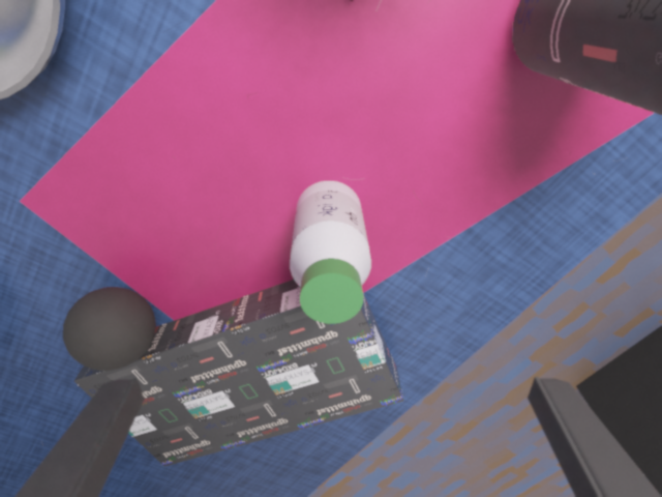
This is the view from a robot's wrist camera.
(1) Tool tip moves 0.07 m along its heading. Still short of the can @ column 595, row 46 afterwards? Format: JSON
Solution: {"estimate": true}
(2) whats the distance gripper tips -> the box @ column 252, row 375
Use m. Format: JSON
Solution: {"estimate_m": 0.228}
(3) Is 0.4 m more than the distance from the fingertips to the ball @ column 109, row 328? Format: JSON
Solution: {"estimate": true}
